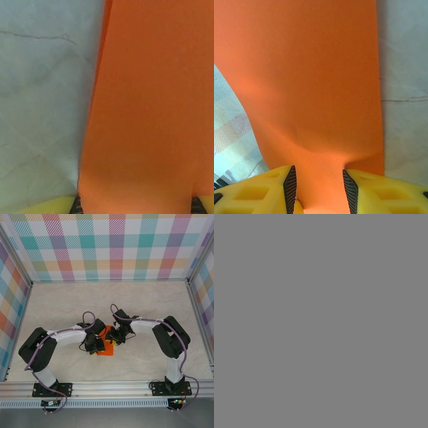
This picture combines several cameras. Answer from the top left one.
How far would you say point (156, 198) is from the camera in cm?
9.8

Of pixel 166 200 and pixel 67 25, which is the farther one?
pixel 166 200

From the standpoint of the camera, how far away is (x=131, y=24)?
0.226 feet

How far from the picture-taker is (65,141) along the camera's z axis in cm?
8.3

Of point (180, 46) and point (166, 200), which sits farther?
point (166, 200)

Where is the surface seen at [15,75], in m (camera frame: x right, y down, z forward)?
(-0.017, -0.006, 0.071)

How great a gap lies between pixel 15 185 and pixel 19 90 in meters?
0.025

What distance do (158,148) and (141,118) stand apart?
0.40 inches

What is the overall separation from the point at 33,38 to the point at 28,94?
0.47 inches

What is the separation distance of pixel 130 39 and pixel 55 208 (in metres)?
0.040

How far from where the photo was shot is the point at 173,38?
7.2cm

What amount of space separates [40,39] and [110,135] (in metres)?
0.027

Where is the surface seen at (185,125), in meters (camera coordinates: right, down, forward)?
(0.018, 0.004, 0.085)

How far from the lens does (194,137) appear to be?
0.088 m

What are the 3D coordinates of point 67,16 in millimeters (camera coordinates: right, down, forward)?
(-7, -16, 66)

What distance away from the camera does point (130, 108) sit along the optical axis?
3.15 inches

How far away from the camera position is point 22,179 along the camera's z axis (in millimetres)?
87

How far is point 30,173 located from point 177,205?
4.0 centimetres

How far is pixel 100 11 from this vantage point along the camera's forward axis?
67mm

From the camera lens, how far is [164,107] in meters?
0.081
